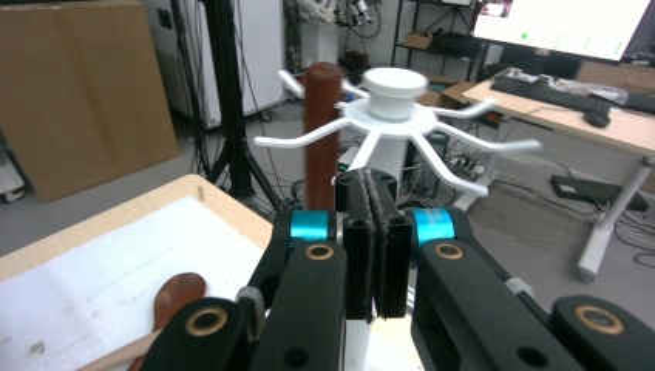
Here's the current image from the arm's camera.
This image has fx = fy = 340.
- viewer distance to the spot at column 229, row 119: 1.50 meters.
- estimated depth of the spot at column 386, row 192: 0.10 meters.
- the spot at column 461, row 42 to the spot at column 184, row 159 straight line: 2.27 meters.
- the spot at column 48, row 354 depth (from camera): 0.46 meters.
- camera range gap the spot at column 461, row 42 over the spot at column 184, row 159: 0.61 meters.
